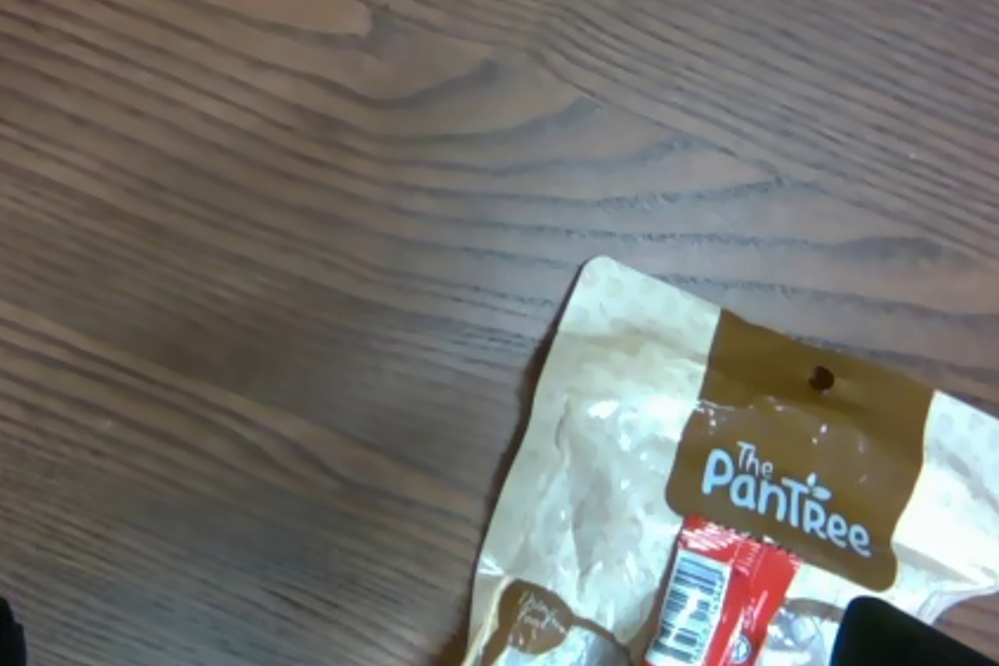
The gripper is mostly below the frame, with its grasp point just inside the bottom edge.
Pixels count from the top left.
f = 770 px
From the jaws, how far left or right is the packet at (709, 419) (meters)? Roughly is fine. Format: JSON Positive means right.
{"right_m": 0.08}
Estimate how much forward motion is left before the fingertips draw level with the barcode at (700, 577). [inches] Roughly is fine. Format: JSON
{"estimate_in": 4}
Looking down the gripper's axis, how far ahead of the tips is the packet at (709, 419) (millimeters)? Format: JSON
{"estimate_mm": 120}
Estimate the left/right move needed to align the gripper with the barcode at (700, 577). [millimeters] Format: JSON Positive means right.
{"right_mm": 79}
